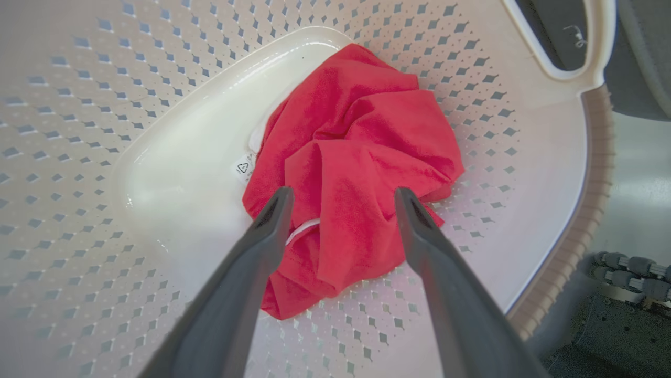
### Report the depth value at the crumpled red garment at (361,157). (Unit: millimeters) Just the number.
142

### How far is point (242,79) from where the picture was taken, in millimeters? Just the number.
205

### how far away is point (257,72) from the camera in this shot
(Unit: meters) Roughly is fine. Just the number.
0.21

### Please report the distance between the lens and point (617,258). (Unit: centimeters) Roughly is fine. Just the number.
28

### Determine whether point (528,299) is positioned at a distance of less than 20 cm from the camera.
yes

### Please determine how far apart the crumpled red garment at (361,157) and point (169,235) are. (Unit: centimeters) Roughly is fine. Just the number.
16

